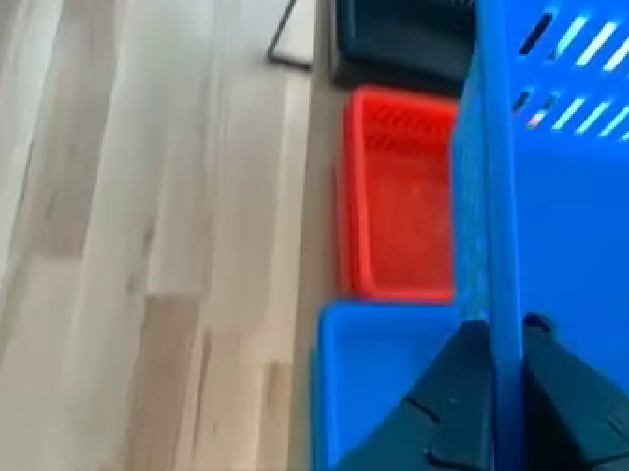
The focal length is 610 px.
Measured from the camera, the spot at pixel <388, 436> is 6.4 centimeters away.
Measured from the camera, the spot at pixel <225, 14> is 56.9 centimeters away.
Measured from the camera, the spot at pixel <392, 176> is 39.1 centimeters away.
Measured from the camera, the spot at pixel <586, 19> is 13.3 centimeters away.
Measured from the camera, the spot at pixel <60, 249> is 46.9 centimeters away.
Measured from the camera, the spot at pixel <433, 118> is 35.0 centimeters away.
